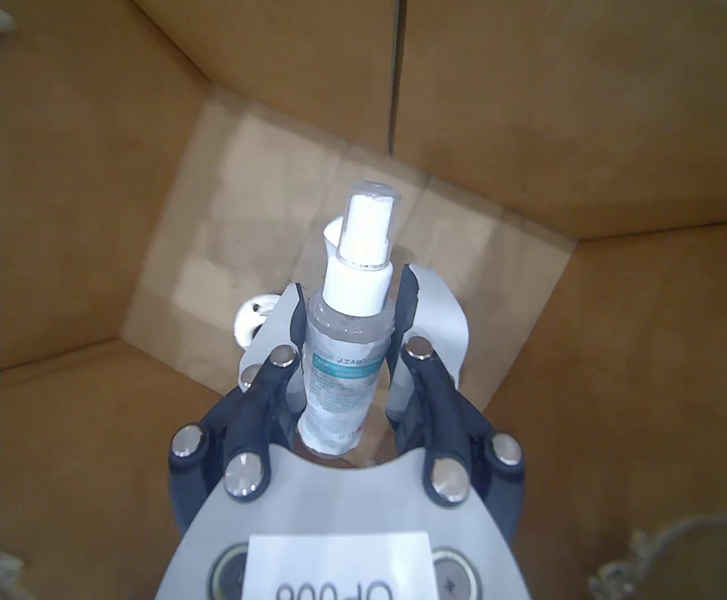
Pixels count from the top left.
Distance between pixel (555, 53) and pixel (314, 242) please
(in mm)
161
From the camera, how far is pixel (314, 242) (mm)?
201
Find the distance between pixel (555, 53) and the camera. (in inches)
2.7
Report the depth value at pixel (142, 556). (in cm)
10.4
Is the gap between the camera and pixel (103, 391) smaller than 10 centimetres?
No
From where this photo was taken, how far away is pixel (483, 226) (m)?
0.186
